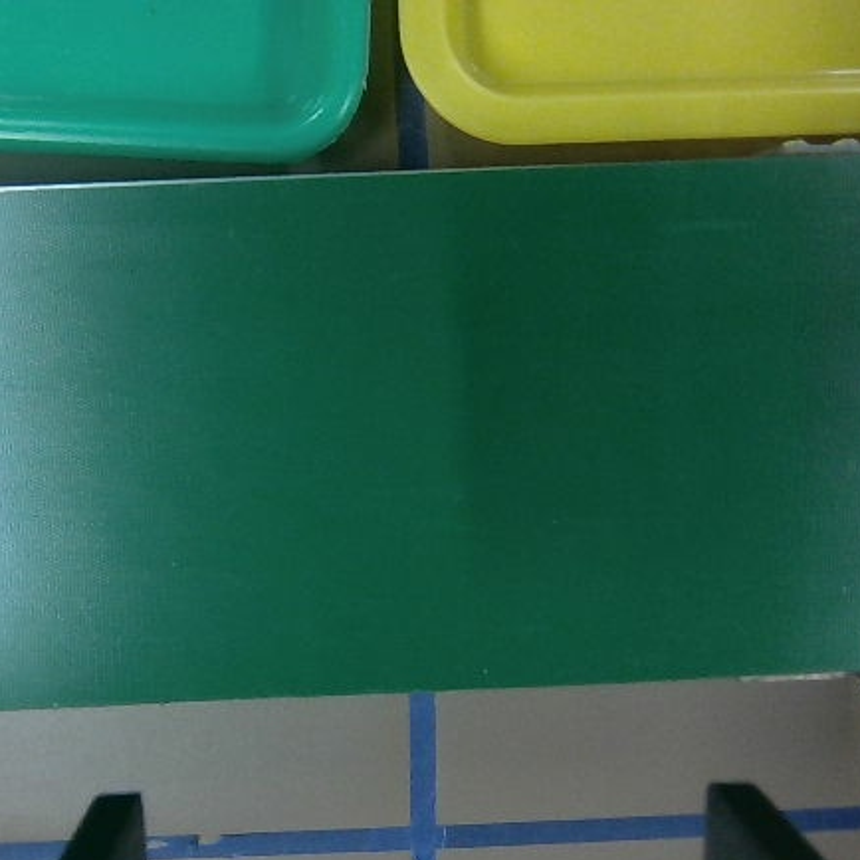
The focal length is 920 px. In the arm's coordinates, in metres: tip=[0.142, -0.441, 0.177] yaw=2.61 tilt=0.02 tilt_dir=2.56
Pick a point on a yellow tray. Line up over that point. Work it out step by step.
Yellow tray: pixel (516, 70)
Spot straight below the gripper: (385, 628)
Gap right in the image ≈ 0.050 m
Gap up in the image ≈ 0.174 m
Image right, in the arm's axes = (cos(yaw), sin(yaw)) = (cos(2.61), sin(2.61)) = (-0.862, 0.507)
Image up, in the arm's axes = (-sin(yaw), cos(yaw)) = (-0.507, -0.862)
Move = gap right * image right + gap up * image up = 0.050 * (-0.862, 0.507) + 0.174 * (-0.507, -0.862) = (-0.131, -0.125) m
Target = tip + move = (0.142, -0.441) + (-0.131, -0.125) = (0.011, -0.566) m
Length of the move = sqrt((-0.131)^2 + (-0.125)^2) = 0.181 m
Lined up before the move (within 0.02 m)? 0.181 >= 0.02, so no
